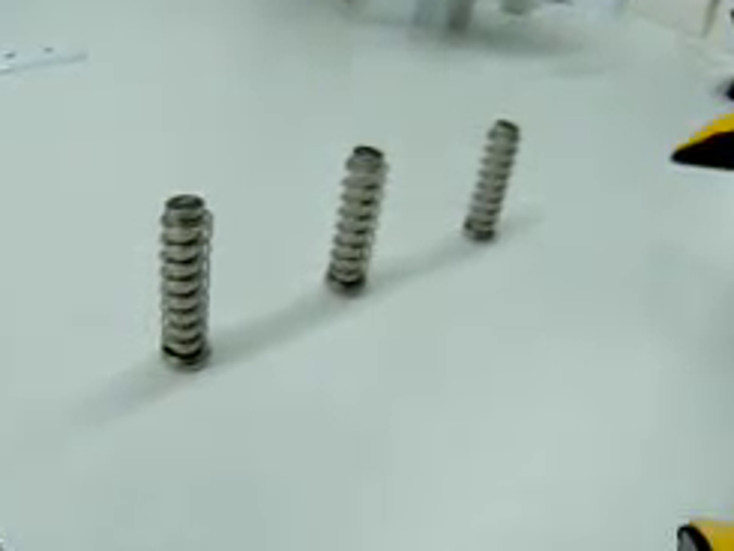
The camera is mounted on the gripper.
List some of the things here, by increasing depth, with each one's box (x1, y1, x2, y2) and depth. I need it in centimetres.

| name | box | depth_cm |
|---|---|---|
| metal spring | [159, 195, 213, 368] | 17.7 |
| metal spring | [327, 147, 386, 293] | 22.7 |
| metal spring | [464, 120, 521, 243] | 27.7 |

